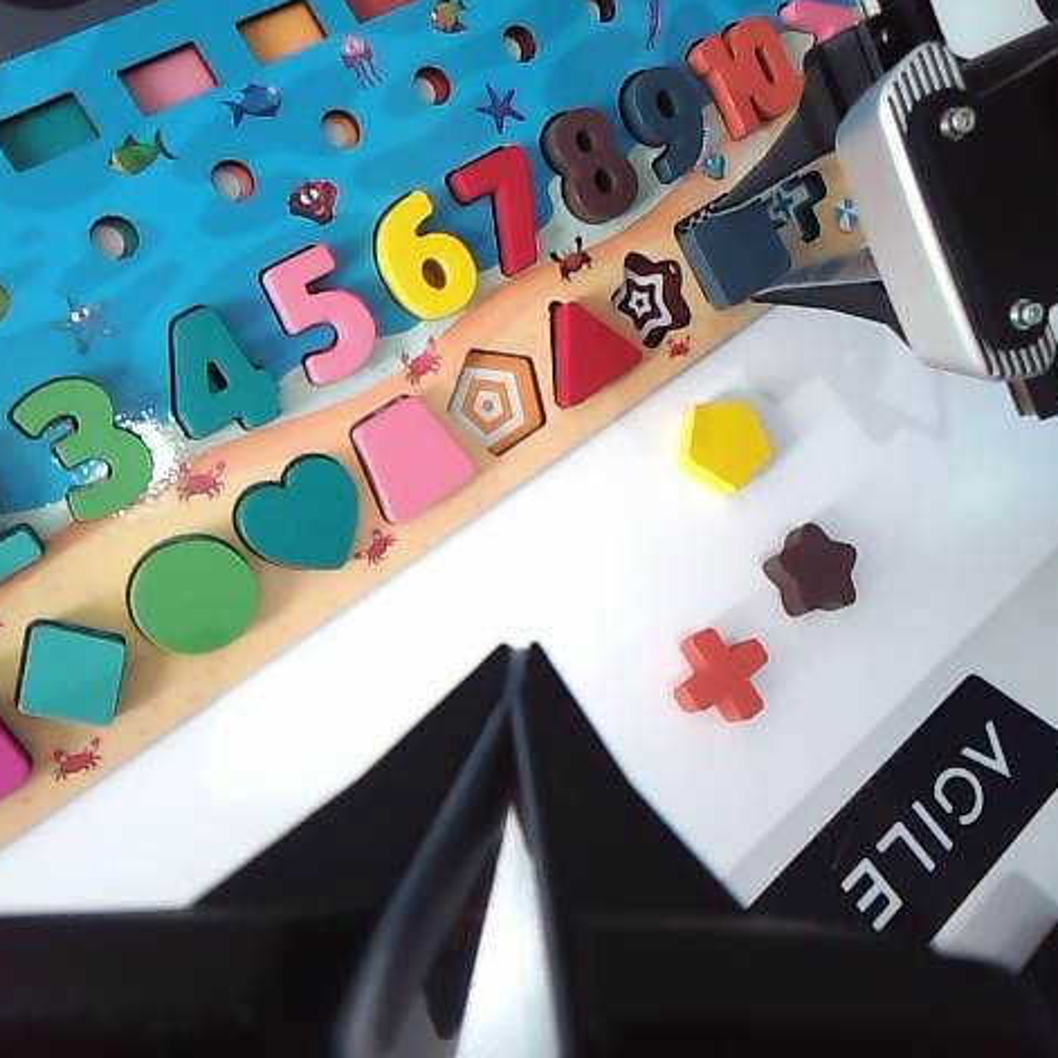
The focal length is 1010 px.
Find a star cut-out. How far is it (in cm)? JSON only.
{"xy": [809, 573], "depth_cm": 37.1}
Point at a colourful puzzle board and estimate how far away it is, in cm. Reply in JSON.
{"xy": [225, 293], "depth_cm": 30.6}
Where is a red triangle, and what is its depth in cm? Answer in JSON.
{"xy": [594, 356], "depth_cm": 35.7}
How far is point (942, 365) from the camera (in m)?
0.252
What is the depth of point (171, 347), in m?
0.298
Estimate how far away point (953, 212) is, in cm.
22.4
